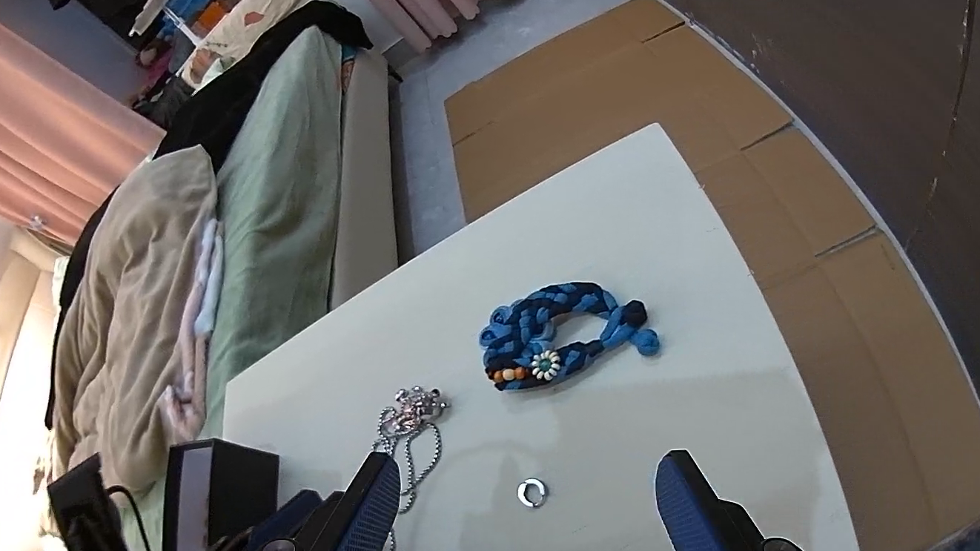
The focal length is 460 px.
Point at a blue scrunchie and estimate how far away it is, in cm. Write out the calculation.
Position in the image: (520, 358)
Edges: (483, 354), (644, 307)
Size in the image = √((644 − 483)² + (354 − 307)²) = 168 px
Real size ≈ 8.1 cm
Depth = focal length × real size / size in the image = 460 × 8.1 / 168 = 22.2 cm
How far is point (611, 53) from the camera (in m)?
0.950
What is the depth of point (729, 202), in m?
0.683
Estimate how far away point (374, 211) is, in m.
0.858
